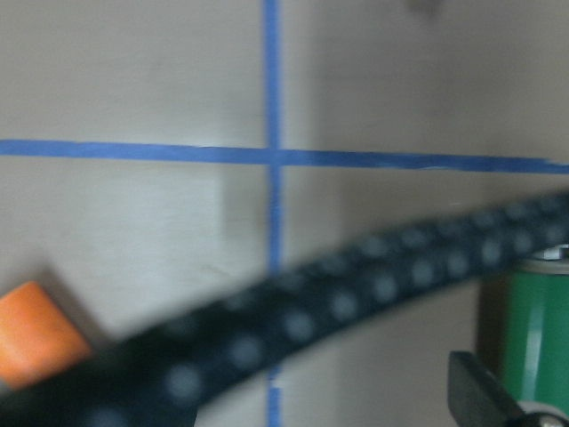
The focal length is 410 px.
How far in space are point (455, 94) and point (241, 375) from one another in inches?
8.26

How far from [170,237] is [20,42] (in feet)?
0.477

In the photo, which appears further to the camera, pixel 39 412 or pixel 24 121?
pixel 24 121

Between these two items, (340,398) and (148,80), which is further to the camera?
(340,398)

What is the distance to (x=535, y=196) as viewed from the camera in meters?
0.269

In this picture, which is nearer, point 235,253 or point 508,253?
point 508,253

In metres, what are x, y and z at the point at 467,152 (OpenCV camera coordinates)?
(0.115, -0.040, 0.263)

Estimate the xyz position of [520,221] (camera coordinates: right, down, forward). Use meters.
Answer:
(0.125, 0.004, 0.220)

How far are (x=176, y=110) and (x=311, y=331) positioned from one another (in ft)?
0.524

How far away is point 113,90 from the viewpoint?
0.250 meters

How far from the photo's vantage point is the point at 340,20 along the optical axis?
24.7 centimetres

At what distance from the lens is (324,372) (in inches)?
11.32

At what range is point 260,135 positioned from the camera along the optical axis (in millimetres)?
257

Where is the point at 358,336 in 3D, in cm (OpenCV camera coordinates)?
(4.9, 8.3, 28.3)

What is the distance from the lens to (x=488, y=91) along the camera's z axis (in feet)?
0.843

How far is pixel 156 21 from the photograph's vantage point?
0.800 ft

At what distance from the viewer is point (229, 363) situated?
0.479 ft

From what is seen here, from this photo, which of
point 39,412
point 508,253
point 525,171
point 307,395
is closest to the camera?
point 39,412

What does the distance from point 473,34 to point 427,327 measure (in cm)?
19.1

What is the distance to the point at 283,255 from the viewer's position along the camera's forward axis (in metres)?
0.272

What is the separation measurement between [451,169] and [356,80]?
0.083 metres

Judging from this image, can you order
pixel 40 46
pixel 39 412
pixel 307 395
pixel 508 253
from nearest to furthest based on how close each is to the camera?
pixel 39 412 < pixel 508 253 < pixel 40 46 < pixel 307 395

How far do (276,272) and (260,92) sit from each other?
0.115 meters
